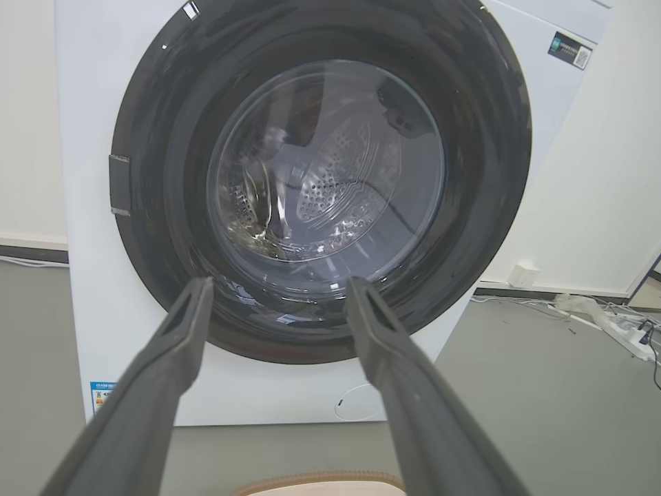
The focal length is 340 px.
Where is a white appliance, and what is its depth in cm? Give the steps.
Position in the image: (441, 126)
Endpoints: (67, 212), (515, 212)
Apparent span = 515 − 67 = 448 px
Real span ≈ 53.5 cm
Distance from the camera = focal length × real span ÷ apparent span = 340 × 53.5 ÷ 448 = 40.6 cm
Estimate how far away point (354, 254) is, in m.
0.480
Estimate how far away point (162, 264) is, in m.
0.387
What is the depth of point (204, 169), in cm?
37.1
